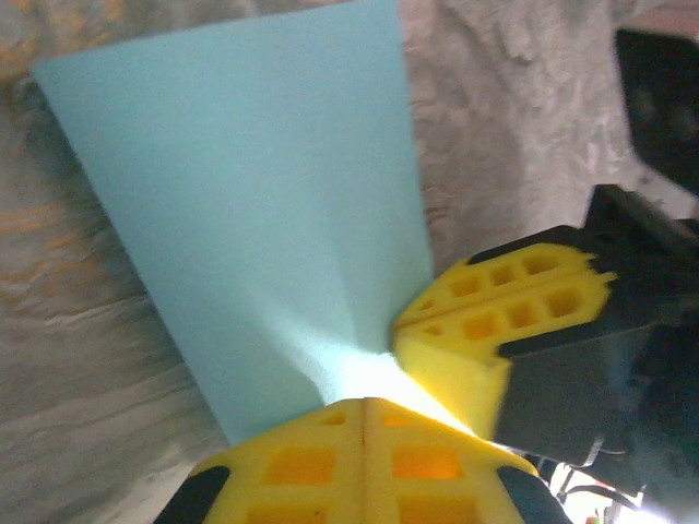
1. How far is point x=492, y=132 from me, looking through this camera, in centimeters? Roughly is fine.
The camera is separated from point x=492, y=132 by 17 centimeters.
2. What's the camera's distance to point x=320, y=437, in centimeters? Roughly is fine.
The z-distance from the camera to point x=320, y=437 is 7 centimeters.
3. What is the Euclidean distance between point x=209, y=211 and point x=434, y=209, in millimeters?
The straight-line distance between point x=209, y=211 and point x=434, y=209 is 87 millimeters.
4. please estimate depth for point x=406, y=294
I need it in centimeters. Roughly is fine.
The depth of point x=406, y=294 is 14 centimeters.
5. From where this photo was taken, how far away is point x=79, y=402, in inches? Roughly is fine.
In camera coordinates, point x=79, y=402 has a depth of 3 inches.
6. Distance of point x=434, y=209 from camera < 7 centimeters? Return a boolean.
false
